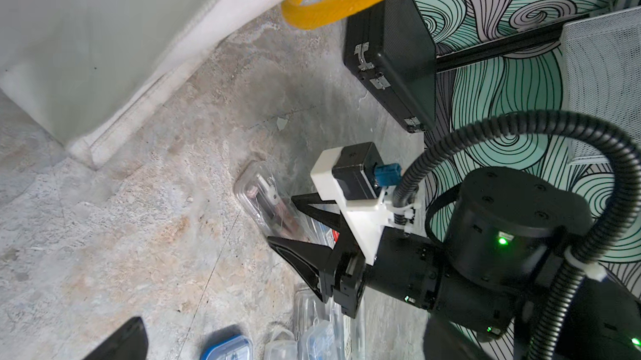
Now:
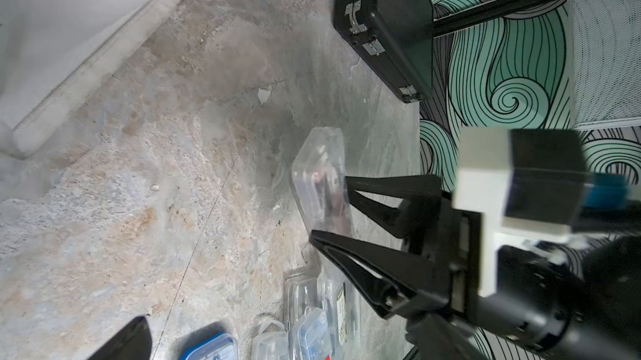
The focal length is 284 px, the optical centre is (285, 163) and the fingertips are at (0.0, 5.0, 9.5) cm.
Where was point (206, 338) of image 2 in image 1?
[225, 338]
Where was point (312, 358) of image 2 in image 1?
out of view
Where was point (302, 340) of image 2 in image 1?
[310, 348]
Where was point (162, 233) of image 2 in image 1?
[194, 239]
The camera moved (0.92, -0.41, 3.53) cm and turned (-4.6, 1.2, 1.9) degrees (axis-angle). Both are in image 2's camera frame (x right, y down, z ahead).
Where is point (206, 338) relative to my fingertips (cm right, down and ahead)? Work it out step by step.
Same point in image 1: (225, 338)
Lens distortion: small
With the camera's turn undone = (225, 338) rotated by (4.6, -1.2, -1.9) degrees = (227, 311)
Parallax in y = 311 − 338 = -27 px
Pixels from centre = 311 − 163 = 148 px
Depth = (focal length × move down − pixels from centre × move ahead) / parallax = (284 × (-0.41) − 148 × 3.53) / (-27) = (-116.44 − 522.44) / (-27) = -638.88 / (-27) = 23.7 cm
Right of the camera ≈ -6.6 cm
Down from the camera ≈ 13.7 cm
From the fingertips = (right, down, depth) − fingertips = (-6.6, 13.7, 23.7) − (0.0, 5.0, 9.5) = (-6.6, 8.7, 14.2) cm
Would closing now pinch that exact spot? no
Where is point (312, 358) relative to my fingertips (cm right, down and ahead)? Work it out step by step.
Same point in image 1: out of view, so can't triangulate
Estimated depth ≈ 28.7 cm
Right of the camera ≈ 2.8 cm
Down from the camera ≈ 18.5 cm
From the fingertips = (right, down, depth) − fingertips = (2.8, 18.5, 28.7) − (0.0, 5.0, 9.5) = (2.8, 13.5, 19.2) cm
Would closing now pinch that exact spot? no
